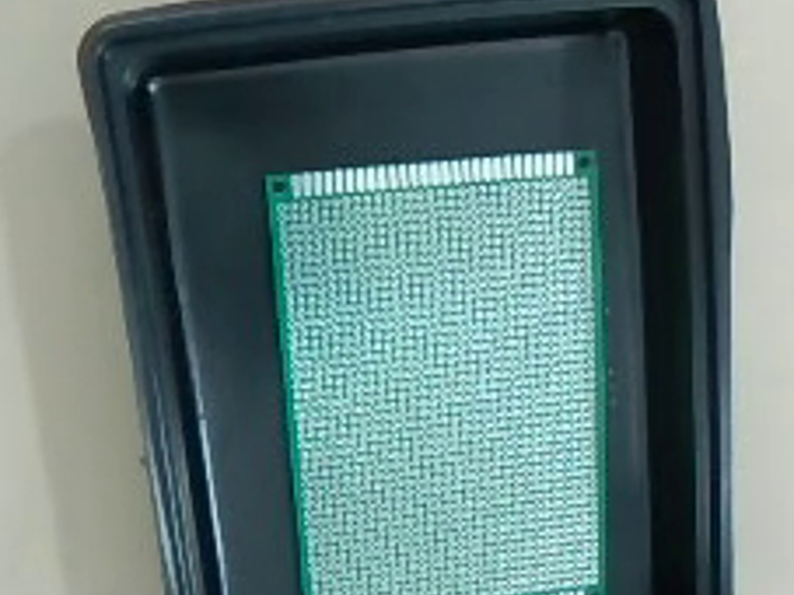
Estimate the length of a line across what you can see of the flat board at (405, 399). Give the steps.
Actual size ~ 7.8 cm
Edges: (288, 409), (602, 383)
Size in the image = sqrt((602 - 288)**2 + (409 - 383)**2) = 315 px
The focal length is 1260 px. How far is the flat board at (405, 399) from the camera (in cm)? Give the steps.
Depth = focal length * actual size / size in the image = 1260 * 7.8 / 315 = 31.2 cm
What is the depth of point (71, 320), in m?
0.296
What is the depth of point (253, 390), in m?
0.300
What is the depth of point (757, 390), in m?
0.309
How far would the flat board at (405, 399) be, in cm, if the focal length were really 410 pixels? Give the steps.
Depth = focal length * actual size / size in the image = 410 * 7.8 / 315 = 10.2 cm
